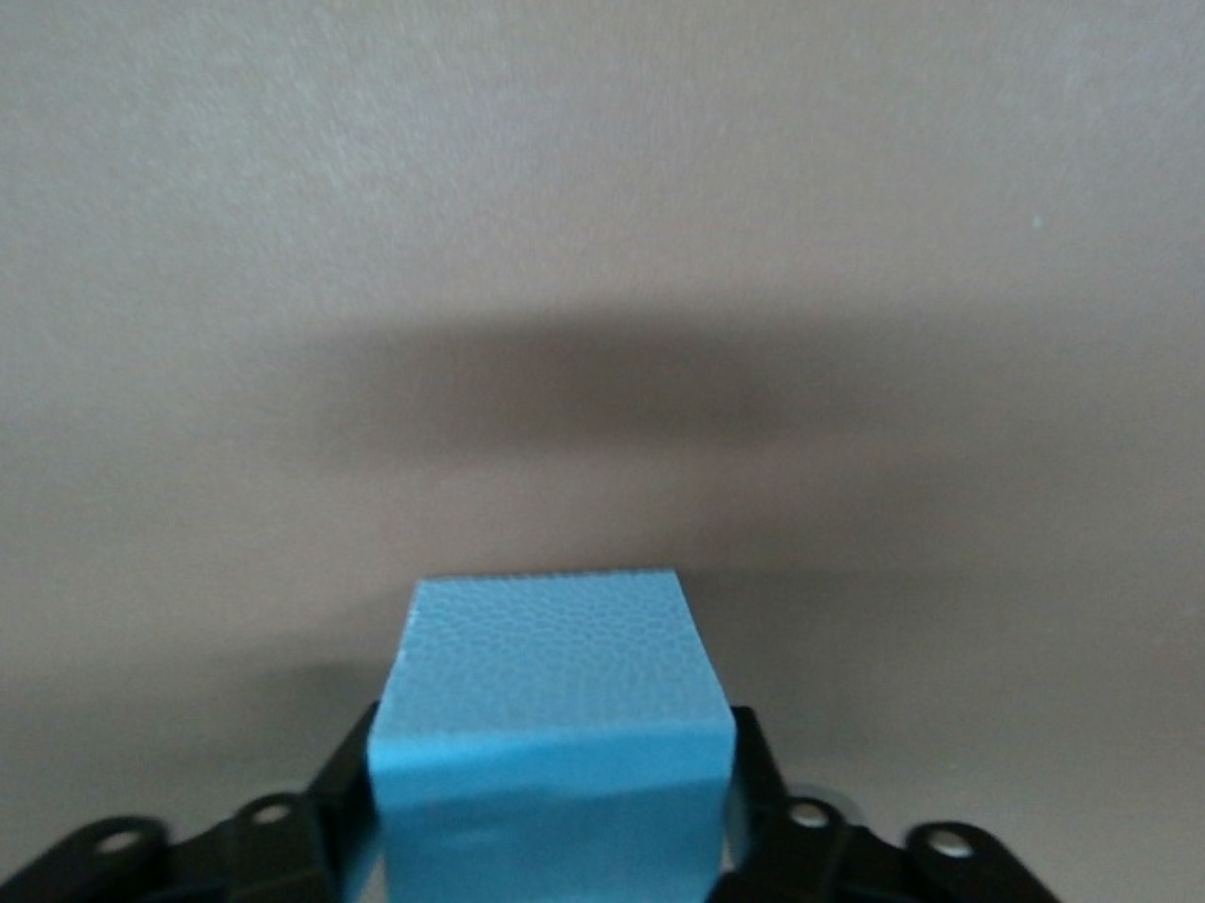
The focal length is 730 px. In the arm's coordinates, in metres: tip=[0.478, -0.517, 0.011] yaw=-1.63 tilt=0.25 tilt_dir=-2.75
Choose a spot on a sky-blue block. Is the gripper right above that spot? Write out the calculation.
Sky-blue block: at (554, 734)
Spot straight below the gripper: (562, 735)
Error right in the picture ≈ -0.003 m
Error up in the picture ≈ 0.030 m
Picture right, in the arm's axes = (cos(yaw), sin(yaw)) = (cos(-1.63), sin(-1.63)) = (-0.059, -0.998)
Picture up, in the arm's axes = (-sin(yaw), cos(yaw)) = (0.998, -0.059)
Move = error right * picture right + error up * picture up = -0.003 * (-0.059, -0.998) + 0.030 * (0.998, -0.059) = (0.030, 0.001) m
New position = tip + move = (0.478, -0.517) + (0.030, 0.001) = (0.508, -0.516) m
Distance to move = sqrt(0.030^2 + 0.001^2) = 0.030 m
Lined up (within 0.02 m)? 0.030 >= 0.02, so no
